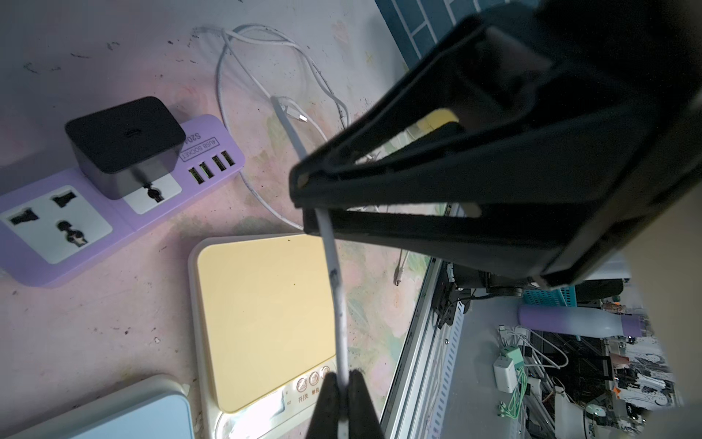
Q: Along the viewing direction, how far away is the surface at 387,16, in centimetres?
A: Roughly 50.7 cm.
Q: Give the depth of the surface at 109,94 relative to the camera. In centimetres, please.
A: Roughly 18.9 cm.
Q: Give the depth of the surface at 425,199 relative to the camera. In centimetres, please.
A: Roughly 7.3 cm.
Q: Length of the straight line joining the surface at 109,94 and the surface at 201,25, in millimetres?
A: Roughly 112 mm.
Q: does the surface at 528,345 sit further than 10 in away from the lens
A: Yep.
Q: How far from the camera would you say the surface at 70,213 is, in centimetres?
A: Roughly 14.8 cm.
